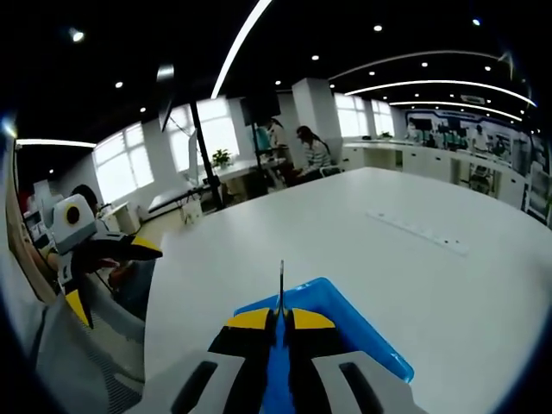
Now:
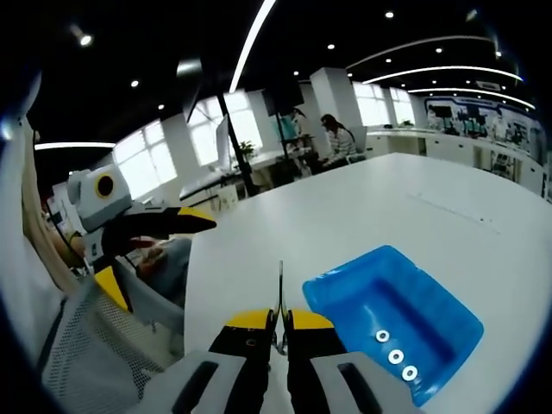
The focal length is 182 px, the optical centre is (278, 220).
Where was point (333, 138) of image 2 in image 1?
[308, 150]
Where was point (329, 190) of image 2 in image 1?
[292, 207]
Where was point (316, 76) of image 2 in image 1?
[298, 86]
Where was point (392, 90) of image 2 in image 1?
[373, 102]
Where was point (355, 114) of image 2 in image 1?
[334, 125]
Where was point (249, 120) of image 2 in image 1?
[227, 127]
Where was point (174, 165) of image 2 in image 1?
[151, 169]
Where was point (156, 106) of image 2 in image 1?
[138, 109]
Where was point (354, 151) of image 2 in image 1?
[329, 163]
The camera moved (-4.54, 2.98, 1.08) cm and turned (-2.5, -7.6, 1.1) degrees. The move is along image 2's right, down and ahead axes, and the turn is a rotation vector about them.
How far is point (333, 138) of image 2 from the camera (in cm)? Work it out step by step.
In image 1: (308, 150)
Lens distortion: too large to triangulate
Estimated depth ≈ 197.4 cm
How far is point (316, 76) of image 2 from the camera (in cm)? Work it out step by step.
In image 1: (298, 86)
Lens distortion: too large to triangulate
Estimated depth ≈ 319.1 cm
